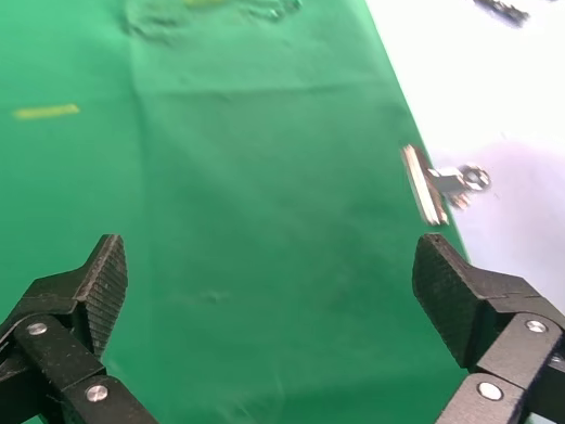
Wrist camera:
What's the depth to the spot at pixel 9,99?
35.3 centimetres
Tell me how far into the scene the spot at pixel 422,65 sits, measured from the camera.
44.5 centimetres
From this vantage point, how far off is the spot at pixel 92,209?
32.9 centimetres
The spot at pixel 207,180 further away than the spot at pixel 364,1? Yes or no?
no
Length of the straight line joining the spot at pixel 92,209 and the spot at pixel 9,99?
11.8 centimetres
What depth would a depth sensor at the camera report for the spot at pixel 1,302?
29.1 centimetres
i need the depth for the spot at pixel 393,367
32.1 centimetres
